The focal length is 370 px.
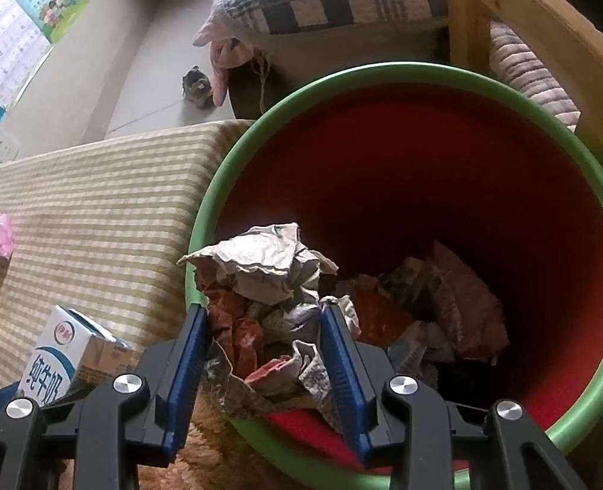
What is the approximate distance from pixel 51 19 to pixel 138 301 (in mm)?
1352

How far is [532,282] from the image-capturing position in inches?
9.69

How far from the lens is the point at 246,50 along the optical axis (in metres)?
0.356

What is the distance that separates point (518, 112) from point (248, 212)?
0.618 feet

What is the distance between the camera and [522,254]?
25.4 centimetres

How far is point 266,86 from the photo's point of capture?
1.363ft

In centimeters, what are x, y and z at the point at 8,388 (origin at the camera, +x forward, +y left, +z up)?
(18.0, 20.0, -10.5)

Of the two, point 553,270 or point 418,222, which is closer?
point 553,270

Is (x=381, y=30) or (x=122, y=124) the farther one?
(x=122, y=124)

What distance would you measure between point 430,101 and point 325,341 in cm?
19.1

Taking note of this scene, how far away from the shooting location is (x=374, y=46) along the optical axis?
1.240ft

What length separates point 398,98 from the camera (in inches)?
9.07

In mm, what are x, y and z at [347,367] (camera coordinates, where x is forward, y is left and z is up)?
(86, -12, -30)

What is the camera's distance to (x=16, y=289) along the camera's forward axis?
0.278m

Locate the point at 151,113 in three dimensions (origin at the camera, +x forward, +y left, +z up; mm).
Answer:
(1142, 517, 459)

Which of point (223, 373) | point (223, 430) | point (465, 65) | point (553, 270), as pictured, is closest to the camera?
point (223, 373)

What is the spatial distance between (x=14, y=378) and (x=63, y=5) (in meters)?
1.455

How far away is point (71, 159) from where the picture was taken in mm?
346

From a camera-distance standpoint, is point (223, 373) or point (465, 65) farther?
point (465, 65)

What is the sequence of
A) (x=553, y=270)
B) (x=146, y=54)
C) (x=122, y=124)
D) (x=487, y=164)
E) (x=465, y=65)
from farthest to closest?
(x=146, y=54) > (x=122, y=124) > (x=465, y=65) > (x=487, y=164) > (x=553, y=270)

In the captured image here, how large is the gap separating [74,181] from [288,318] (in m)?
0.321

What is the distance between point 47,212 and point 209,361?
0.313m

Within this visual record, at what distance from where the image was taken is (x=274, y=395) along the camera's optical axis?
0.344 feet
